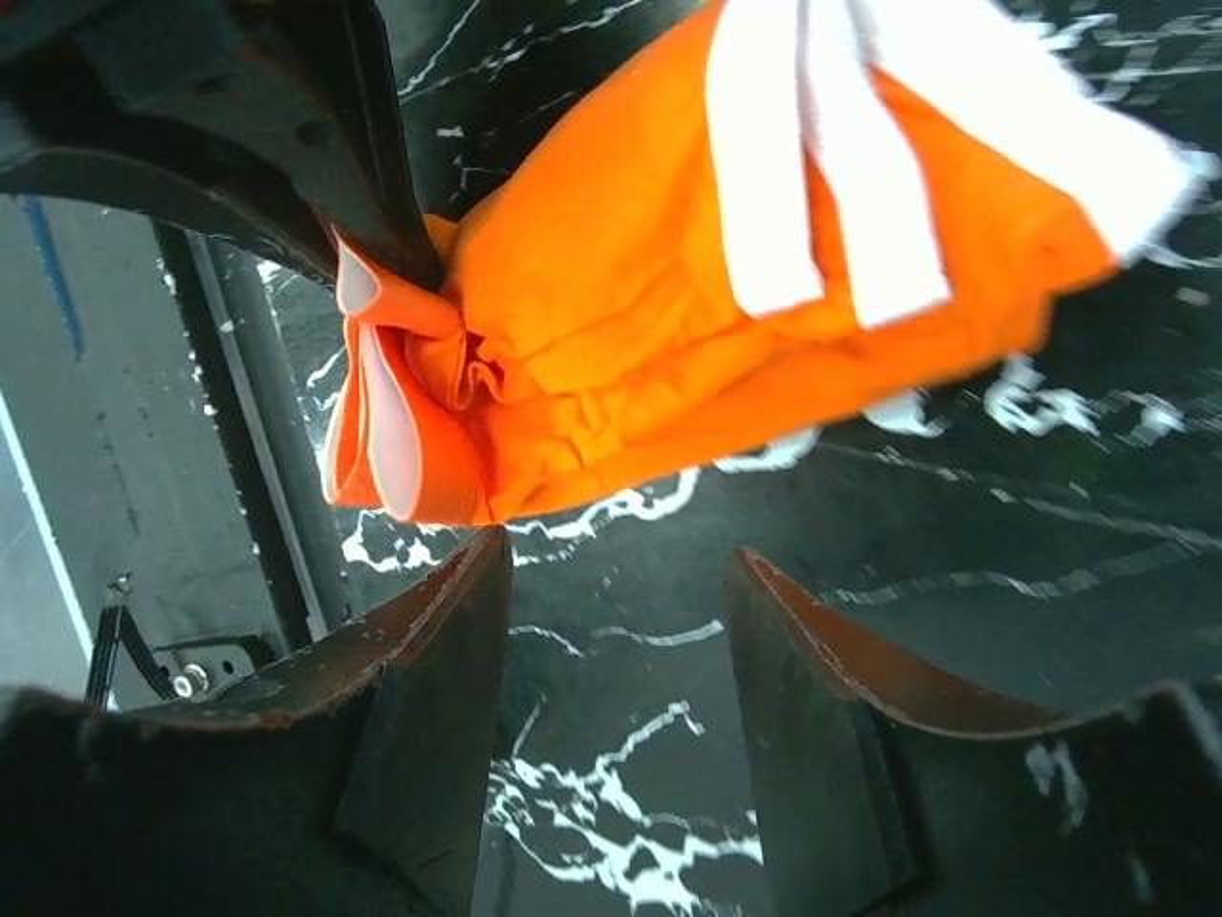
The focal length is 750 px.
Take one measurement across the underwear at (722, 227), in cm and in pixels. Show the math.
Actual size ≈ 18.3 cm
Edge pixels: (348, 351), (1101, 103)
Size in the image = √((1101 − 348)² + (351 − 103)²) = 793 px
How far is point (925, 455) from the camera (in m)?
0.197
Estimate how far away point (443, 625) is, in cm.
10.1
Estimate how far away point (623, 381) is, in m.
0.188
